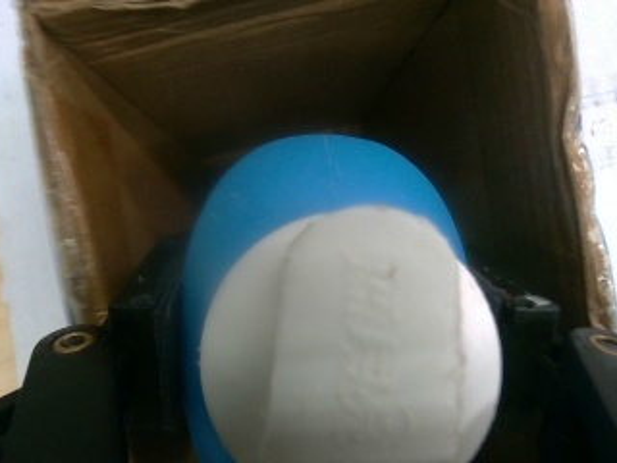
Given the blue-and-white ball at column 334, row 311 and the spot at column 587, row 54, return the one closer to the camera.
blue-and-white ball at column 334, row 311

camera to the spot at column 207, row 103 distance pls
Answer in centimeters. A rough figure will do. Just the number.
13

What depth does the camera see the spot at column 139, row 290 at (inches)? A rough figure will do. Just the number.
3

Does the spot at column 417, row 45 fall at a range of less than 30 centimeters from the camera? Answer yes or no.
Yes

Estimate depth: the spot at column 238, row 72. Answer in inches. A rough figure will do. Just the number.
5

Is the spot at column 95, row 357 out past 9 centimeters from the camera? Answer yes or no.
No

